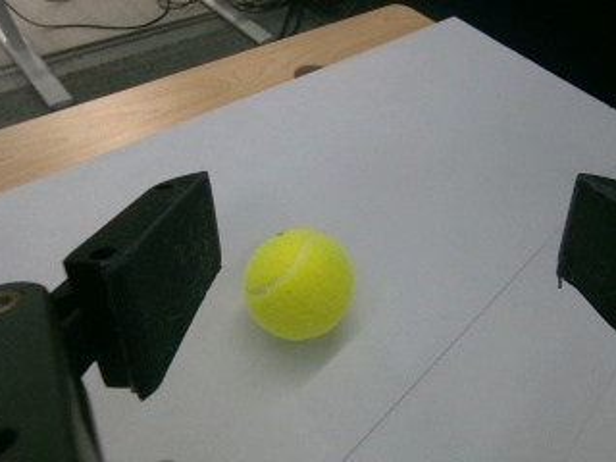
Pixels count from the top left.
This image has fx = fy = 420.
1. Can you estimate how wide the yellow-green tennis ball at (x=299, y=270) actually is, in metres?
Best guess: 0.060 metres.
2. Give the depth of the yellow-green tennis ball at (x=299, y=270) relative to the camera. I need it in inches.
I'd estimate 9.0 inches.
